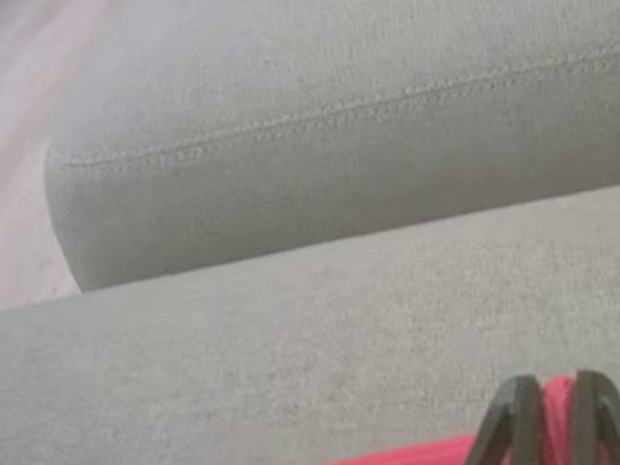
Q1. how far away is the spot at pixel (176, 34) from the camera in this shot
Report lengths in centimeters. Leave out the unit.
A1. 56.8

Q2. Camera-to-spot at pixel (456, 280) range, in centimeters? Leave out the unit.
A2. 25.8

Q3. How far is the spot at pixel (301, 292) from the spot at pixel (12, 326), in centimeters? Leave out the unit.
A3. 14.0

Q4. Depth reading at the spot at pixel (62, 179), in centimeters? Leave out the unit.
A4. 54.5

Q5. What's the spatial distance between the spot at pixel (62, 179) and the spot at pixel (88, 169), in centimeters? Leave out the unit.
A5. 2.4

Q6. Please tell me the depth of the spot at pixel (301, 292) as seen from the camera. Report lengths in centimeters. Leave out the unit.
A6. 29.1

